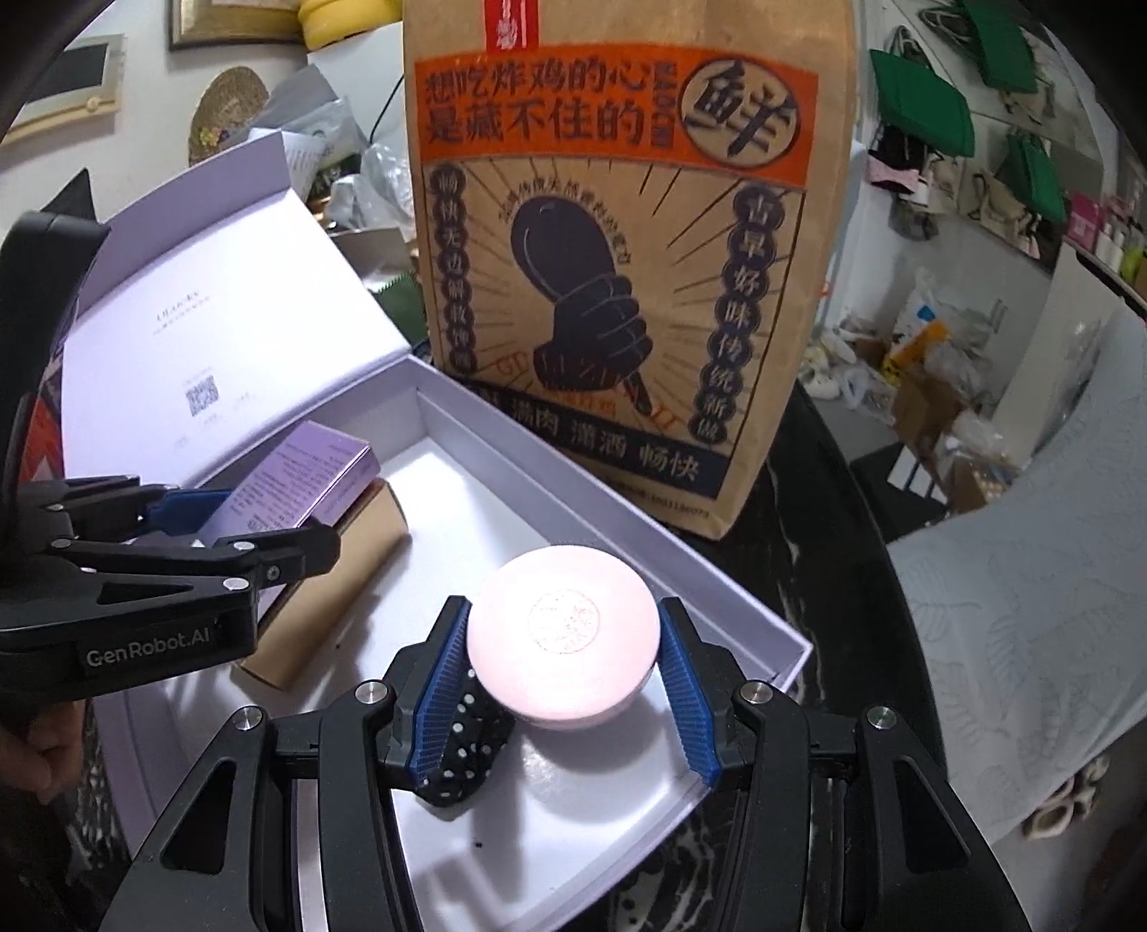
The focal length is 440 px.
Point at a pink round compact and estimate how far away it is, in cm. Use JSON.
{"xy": [563, 631], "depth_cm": 10.4}
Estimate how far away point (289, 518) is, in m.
0.139
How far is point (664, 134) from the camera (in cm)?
9.5
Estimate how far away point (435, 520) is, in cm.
20.8
